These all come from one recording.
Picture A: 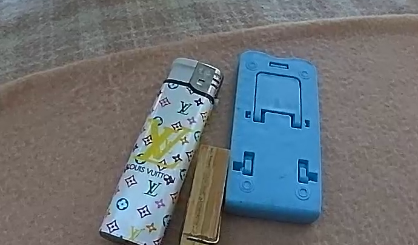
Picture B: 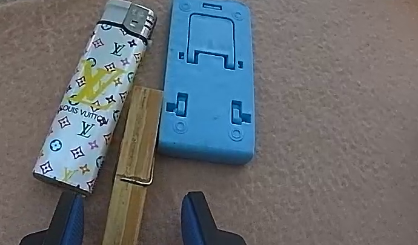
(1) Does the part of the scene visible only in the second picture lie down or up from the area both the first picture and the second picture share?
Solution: down
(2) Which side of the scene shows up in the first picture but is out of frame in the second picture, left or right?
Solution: left
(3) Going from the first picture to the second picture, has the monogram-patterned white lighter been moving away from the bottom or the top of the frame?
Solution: the bottom
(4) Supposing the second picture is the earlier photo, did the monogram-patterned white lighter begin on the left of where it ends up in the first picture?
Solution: yes
